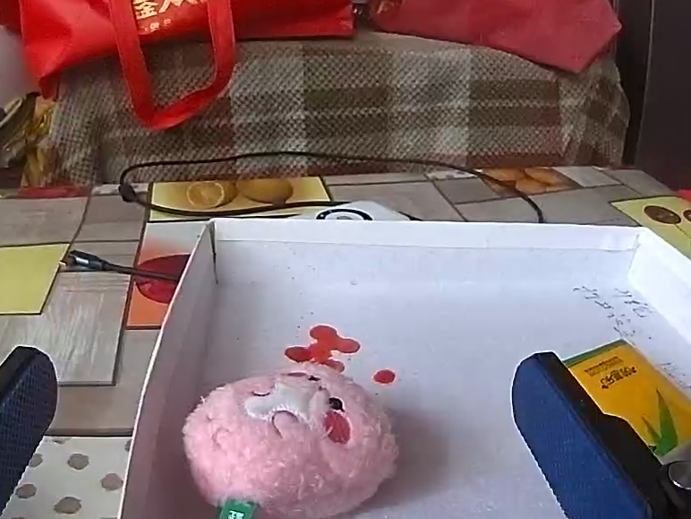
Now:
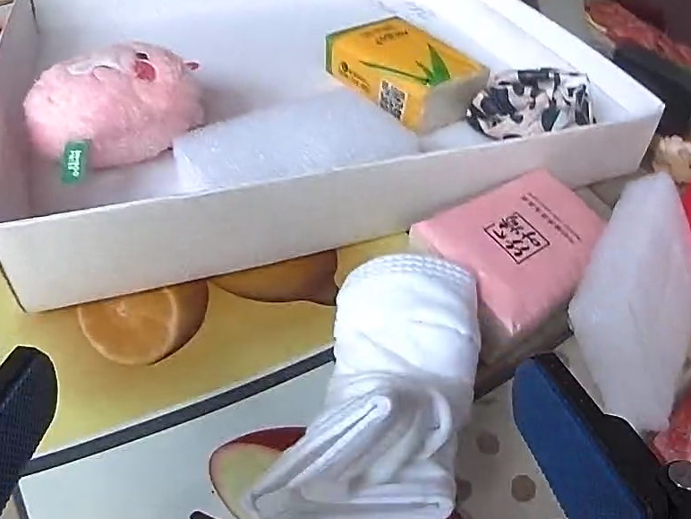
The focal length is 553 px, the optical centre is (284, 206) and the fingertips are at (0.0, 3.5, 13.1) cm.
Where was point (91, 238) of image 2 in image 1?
out of view
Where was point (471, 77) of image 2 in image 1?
out of view
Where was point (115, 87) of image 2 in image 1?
[298, 451]
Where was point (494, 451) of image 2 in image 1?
out of view
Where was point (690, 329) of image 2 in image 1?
out of view
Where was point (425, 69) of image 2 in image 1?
[653, 431]
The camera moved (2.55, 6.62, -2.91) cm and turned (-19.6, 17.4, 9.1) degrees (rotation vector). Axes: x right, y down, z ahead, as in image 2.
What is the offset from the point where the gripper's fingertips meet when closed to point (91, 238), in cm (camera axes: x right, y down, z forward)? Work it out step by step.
In image 1: out of view, so can't triangulate
Depth ~ 15.7 cm
Right of the camera ~ -5.7 cm
Down from the camera ~ 1.0 cm
Offset = (right, down, depth) - fingertips = (-5.7, 1.0, 15.7) - (0.0, 3.5, 13.1) = (-5.7, -2.5, 2.6) cm
Between the fingers? no
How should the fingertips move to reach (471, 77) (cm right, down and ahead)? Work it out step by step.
In image 1: out of view, so can't triangulate
Depth ~ 25.1 cm
Right of the camera ~ 9.0 cm
Down from the camera ~ -6.2 cm
Offset = (right, down, depth) - fingertips = (9.0, -6.2, 25.1) - (0.0, 3.5, 13.1) = (9.0, -9.7, 12.0) cm
Between the fingers? no
